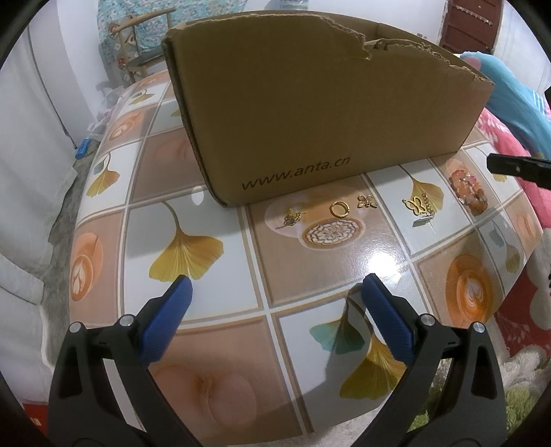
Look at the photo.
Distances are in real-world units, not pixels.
The Euclidean distance from point (155, 338) to point (413, 231) measures 16.6 cm.
Point (155, 338) has a depth from the camera of 6.3 cm.
From where the picture was taken, point (329, 302) is about 10.9 cm away.
From the viewpoint of this photo, point (176, 322) is 8.5 cm away.
A straight line from point (139, 195) to point (329, 302) would be 16.3 cm long.
Seen from the camera, point (304, 95) lies at a depth of 8.3 cm.
